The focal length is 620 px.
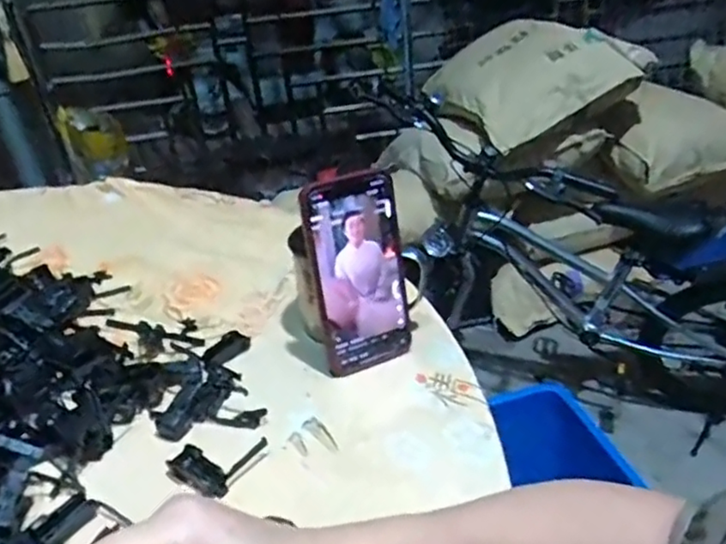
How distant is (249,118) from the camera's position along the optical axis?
2.694 meters

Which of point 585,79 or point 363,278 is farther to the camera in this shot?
point 585,79

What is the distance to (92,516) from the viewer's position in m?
0.403

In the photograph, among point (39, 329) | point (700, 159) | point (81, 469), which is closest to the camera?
point (81, 469)

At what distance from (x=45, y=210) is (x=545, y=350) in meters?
1.448

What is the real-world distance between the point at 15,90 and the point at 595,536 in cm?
264.1

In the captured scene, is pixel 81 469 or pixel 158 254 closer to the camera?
pixel 81 469

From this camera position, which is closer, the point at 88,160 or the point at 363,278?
the point at 363,278

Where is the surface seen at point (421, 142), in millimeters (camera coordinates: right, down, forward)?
(169, -375, 1796)

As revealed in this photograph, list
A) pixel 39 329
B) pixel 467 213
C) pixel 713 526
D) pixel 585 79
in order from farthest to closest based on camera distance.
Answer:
pixel 585 79, pixel 467 213, pixel 39 329, pixel 713 526

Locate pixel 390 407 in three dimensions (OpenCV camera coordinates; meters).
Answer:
(0.022, 0.105, 0.482)

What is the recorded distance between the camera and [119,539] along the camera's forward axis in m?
0.224

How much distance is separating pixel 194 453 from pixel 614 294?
1.310 m

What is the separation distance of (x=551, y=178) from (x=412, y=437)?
88.4cm

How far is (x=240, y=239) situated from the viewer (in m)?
0.750

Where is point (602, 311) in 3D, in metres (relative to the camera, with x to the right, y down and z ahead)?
(0.599, 0.097, 1.557)

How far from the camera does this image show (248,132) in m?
2.697

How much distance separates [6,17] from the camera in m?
2.204

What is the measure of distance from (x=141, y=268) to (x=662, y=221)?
1039 millimetres

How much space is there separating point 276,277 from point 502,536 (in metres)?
0.414

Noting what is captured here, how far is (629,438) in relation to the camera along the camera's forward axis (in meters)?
1.541

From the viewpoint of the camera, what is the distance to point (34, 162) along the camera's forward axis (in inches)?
97.79

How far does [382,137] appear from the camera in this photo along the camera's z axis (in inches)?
110.83
